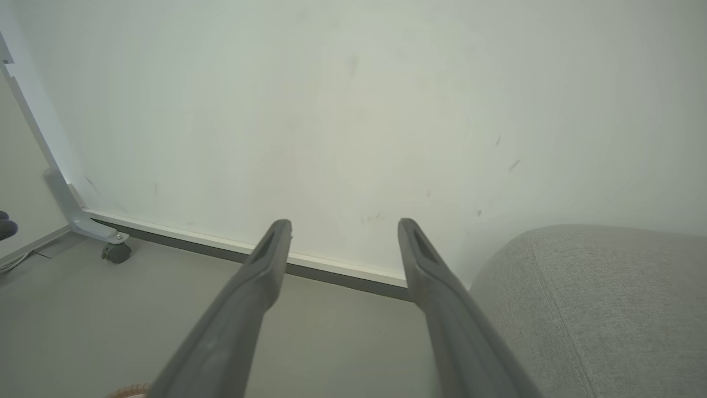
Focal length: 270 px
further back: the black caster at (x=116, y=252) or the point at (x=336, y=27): black caster at (x=116, y=252)
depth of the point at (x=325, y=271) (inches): 25
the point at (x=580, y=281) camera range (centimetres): 23
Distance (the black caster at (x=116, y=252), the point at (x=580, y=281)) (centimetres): 96
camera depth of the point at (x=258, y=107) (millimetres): 494
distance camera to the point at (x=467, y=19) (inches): 14
